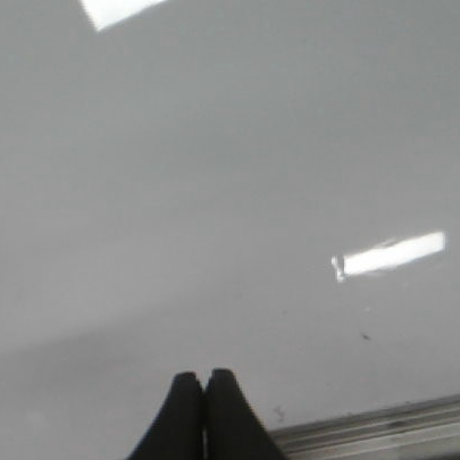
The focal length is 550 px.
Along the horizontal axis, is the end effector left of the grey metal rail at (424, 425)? yes
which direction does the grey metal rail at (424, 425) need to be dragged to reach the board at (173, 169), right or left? left
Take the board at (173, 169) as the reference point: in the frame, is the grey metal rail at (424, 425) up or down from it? down
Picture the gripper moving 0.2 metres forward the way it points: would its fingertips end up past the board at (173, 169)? yes
